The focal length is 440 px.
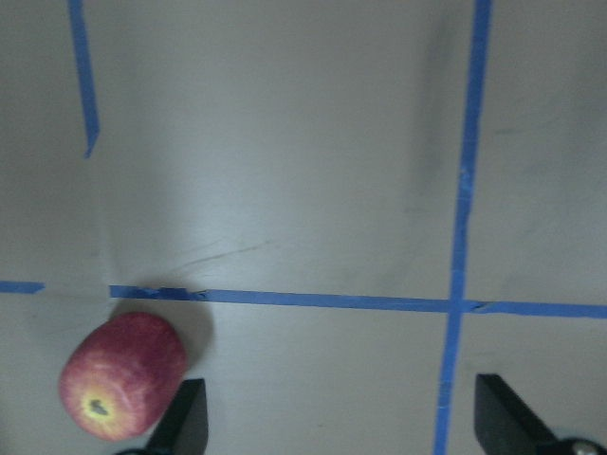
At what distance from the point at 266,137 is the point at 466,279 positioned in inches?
6.34

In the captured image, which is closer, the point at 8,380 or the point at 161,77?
the point at 161,77

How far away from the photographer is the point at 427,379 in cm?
32.0

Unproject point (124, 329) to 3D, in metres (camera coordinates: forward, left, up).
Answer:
(0.295, 0.121, -0.068)

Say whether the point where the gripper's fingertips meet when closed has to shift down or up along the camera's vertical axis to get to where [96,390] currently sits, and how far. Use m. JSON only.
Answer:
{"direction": "down", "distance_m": 0.044}

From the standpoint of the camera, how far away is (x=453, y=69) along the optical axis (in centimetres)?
25.6

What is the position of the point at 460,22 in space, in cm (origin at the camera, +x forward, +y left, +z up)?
(24.8, -8.7, 11.6)

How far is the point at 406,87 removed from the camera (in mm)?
261

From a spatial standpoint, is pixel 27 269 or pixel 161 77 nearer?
pixel 161 77

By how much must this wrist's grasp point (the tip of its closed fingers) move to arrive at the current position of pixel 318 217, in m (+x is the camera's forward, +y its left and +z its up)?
(0.130, 0.003, 0.064)

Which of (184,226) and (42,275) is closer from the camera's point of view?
(184,226)

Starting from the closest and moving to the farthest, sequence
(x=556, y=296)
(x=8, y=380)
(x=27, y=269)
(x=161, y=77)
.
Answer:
(x=161, y=77) < (x=556, y=296) < (x=27, y=269) < (x=8, y=380)

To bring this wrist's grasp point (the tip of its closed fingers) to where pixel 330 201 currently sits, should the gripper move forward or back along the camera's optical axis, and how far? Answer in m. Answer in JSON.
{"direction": "forward", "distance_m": 0.126}

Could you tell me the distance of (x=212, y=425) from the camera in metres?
0.352

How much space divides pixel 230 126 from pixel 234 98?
17 mm

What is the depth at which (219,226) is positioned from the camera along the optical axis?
0.978ft

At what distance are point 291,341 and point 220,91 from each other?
0.179 m

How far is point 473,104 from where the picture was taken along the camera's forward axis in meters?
0.260

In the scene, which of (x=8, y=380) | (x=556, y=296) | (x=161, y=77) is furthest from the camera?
(x=8, y=380)

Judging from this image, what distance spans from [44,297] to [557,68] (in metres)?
0.376

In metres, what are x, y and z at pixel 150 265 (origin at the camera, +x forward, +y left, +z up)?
(0.313, 0.110, -0.027)

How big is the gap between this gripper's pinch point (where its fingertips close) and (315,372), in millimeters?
174

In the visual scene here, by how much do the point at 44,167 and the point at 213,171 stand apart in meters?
0.117

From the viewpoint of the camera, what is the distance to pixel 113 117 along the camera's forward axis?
282 mm

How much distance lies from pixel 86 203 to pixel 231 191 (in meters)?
0.102

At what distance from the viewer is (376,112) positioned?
0.875 ft

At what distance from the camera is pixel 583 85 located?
25.2cm
